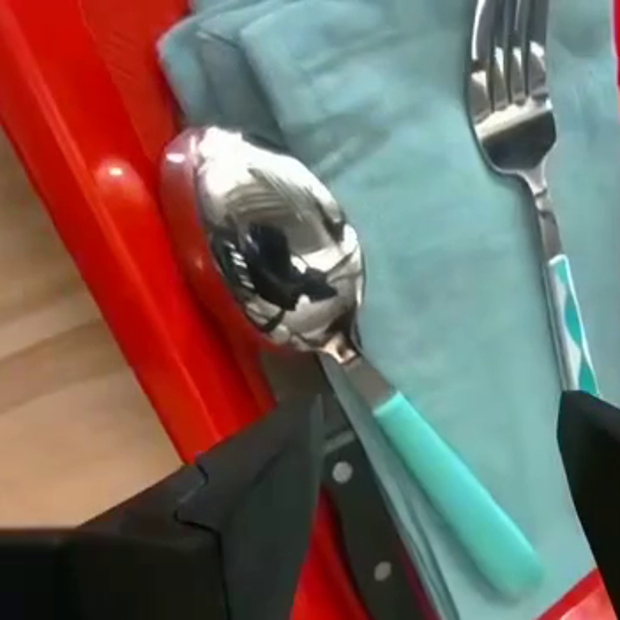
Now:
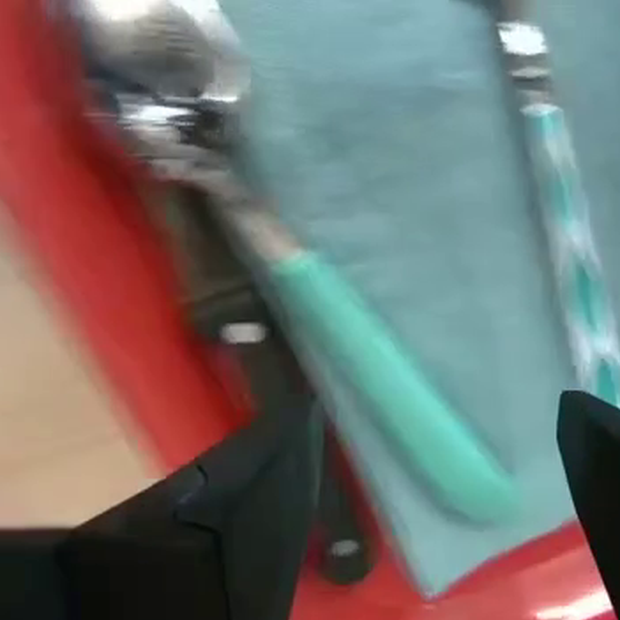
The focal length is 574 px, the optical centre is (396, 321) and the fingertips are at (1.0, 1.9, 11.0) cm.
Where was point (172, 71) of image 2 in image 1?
[286, 239]
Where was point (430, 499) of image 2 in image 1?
[481, 583]
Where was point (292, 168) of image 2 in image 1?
[385, 324]
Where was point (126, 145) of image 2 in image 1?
[251, 312]
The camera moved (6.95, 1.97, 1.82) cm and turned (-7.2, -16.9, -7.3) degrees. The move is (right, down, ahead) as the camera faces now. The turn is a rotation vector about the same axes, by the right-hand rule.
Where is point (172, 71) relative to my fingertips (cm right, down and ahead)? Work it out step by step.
Match in image 1: (286, 239)
Lens distortion: small
Corrected for the turn = (286, 239) rotated by (7.2, 16.9, 7.3) degrees = (472, 162)
Parallax in x = 472 - 172 = 300 px
Pixels from centre = 472 - 396 = 76 px
Depth = (focal length · move right - pixels from centre · move ahead) / parallax = (574 · 6.95 - 76 · 1.82) / 300 = (3989.3 - 138.32) / 300 = 3850.98 / 300 = 12.8 cm
Right of the camera = (x - centre x) · depth / focal length = (172 - 396) · 12.8 / 574 = -5.0 cm
Down from the camera = (y - centre y) · depth / focal length = (71 - 321) · 12.8 / 574 = -5.6 cm
Offset = (right, down, depth) - fingertips = (-5.0, -5.6, 12.8) - (1.0, 1.9, 11.0) = (-6.0, -7.5, 1.8) cm
Between the fingers? no
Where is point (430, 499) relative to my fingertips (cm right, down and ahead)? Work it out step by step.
Match in image 1: (481, 583)
Lens distortion: small
Corrected for the turn = (481, 583) rotated by (7.2, 16.9, 7.3) degrees = (626, 537)
Parallax in x = 626 - 430 = 196 px
Pixels from centre = 626 - 396 = 230 px
Depth = (focal length · move right - pixels from centre · move ahead) / parallax = (574 · 6.95 - 230 · 1.82) / 196 = (3989.3 - 418.6) / 196 = 3570.7 / 196 = 18.2 cm
Right of the camera = (x - centre x) · depth / focal length = (430 - 396) · 18.2 / 574 = 1.1 cm
Down from the camera = (y - centre y) · depth / focal length = (499 - 321) · 18.2 / 574 = 5.6 cm
Offset = (right, down, depth) - fingertips = (1.1, 5.6, 18.2) - (1.0, 1.9, 11.0) = (0.1, 3.7, 7.2) cm
Between the fingers? no
